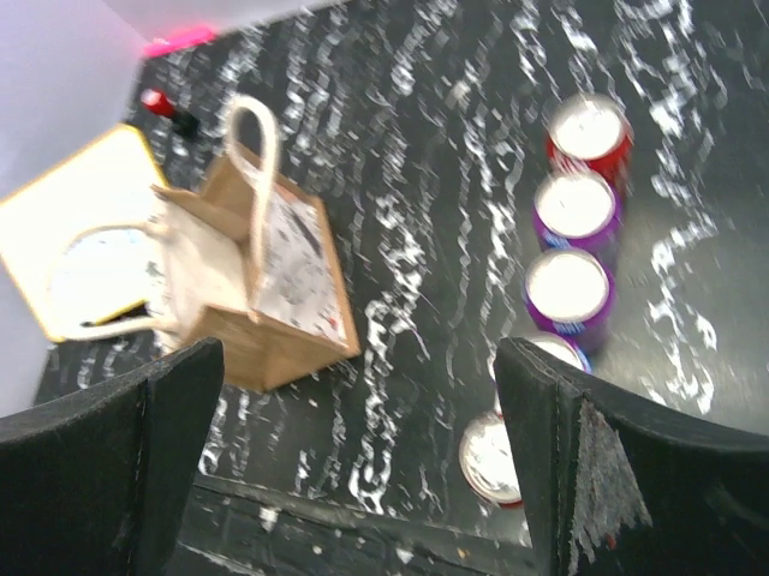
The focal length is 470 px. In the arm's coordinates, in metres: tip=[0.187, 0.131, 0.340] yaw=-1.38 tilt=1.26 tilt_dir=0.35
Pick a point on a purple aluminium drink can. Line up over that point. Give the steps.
Purple aluminium drink can: pixel (570, 294)
Where the gripper would land: (524, 421)
Offset right in the picture ~ 0.057 m
Offset up in the picture ~ 0.079 m
Picture right, in the arm's axes = (cos(yaw), sin(yaw)) = (cos(-1.38), sin(-1.38)) = (0.190, -0.982)
Picture up, in the arm's axes = (-sin(yaw), cos(yaw)) = (0.982, 0.190)
Move = offset right * picture right + offset up * picture up = 0.057 * (0.190, -0.982) + 0.079 * (0.982, 0.190) = (0.088, -0.041) m
Goal = tip + move = (0.187, 0.131) + (0.088, -0.041) = (0.275, 0.090) m
Length of the move = sqrt(0.088**2 + (-0.041)**2) = 0.097 m
Lined up before the move (within 0.02 m)? 0.097 >= 0.02, so no
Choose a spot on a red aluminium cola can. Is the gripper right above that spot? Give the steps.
Red aluminium cola can: pixel (589, 131)
Where the gripper would land: (524, 421)
Offset right in the picture ~ 0.089 m
Offset up in the picture ~ 0.209 m
Picture right, in the arm's axes = (cos(yaw), sin(yaw)) = (cos(-1.38), sin(-1.38)) = (0.190, -0.982)
Picture up, in the arm's axes = (-sin(yaw), cos(yaw)) = (0.982, 0.190)
Move = offset right * picture right + offset up * picture up = 0.089 * (0.190, -0.982) + 0.209 * (0.982, 0.190) = (0.222, -0.048) m
Goal = tip + move = (0.187, 0.131) + (0.222, -0.048) = (0.409, 0.083) m
Length of the move = sqrt(0.222**2 + (-0.048)**2) = 0.227 m
Lined up (within 0.02 m)? 0.227 >= 0.02, so no
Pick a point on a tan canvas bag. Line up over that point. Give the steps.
Tan canvas bag: pixel (273, 261)
Where the gripper would land: (524, 421)
Offset right in the picture ~ -0.177 m
Offset up in the picture ~ 0.132 m
Picture right, in the arm's axes = (cos(yaw), sin(yaw)) = (cos(-1.38), sin(-1.38)) = (0.190, -0.982)
Picture up, in the arm's axes = (-sin(yaw), cos(yaw)) = (0.982, 0.190)
Move = offset right * picture right + offset up * picture up = -0.177 * (0.190, -0.982) + 0.132 * (0.982, 0.190) = (0.096, 0.199) m
Goal = tip + move = (0.187, 0.131) + (0.096, 0.199) = (0.283, 0.330) m
Length of the move = sqrt(0.096**2 + 0.199**2) = 0.221 m
Lined up before the move (within 0.02 m)? 0.221 >= 0.02, so no
